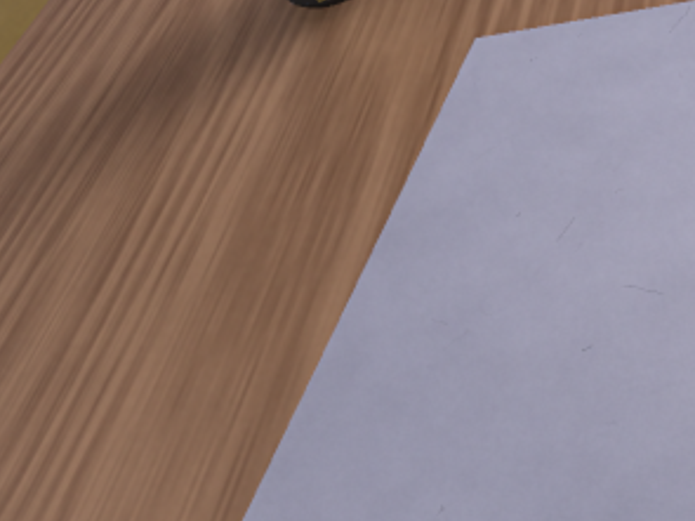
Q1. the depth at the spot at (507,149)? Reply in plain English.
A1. 26.1 centimetres from the camera.

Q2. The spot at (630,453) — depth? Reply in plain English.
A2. 16.8 centimetres or so.

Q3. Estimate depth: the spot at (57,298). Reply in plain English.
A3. Roughly 34.6 centimetres from the viewpoint.

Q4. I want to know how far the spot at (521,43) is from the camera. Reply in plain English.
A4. That's 29.7 centimetres.

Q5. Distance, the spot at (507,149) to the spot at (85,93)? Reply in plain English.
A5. My estimate is 30.0 centimetres.

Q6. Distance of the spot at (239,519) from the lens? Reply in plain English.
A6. I'd estimate 21.6 centimetres.

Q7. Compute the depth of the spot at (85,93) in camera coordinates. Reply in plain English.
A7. Its depth is about 48.1 centimetres.

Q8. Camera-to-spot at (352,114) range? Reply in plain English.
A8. I'd say 32.5 centimetres.

